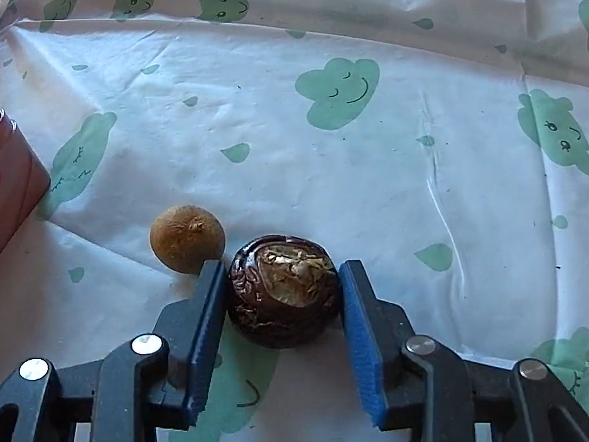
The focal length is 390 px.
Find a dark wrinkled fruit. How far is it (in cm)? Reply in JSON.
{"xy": [283, 298], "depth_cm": 10.6}
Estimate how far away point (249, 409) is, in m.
0.105
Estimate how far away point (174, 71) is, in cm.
23.2
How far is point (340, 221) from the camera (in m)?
0.148
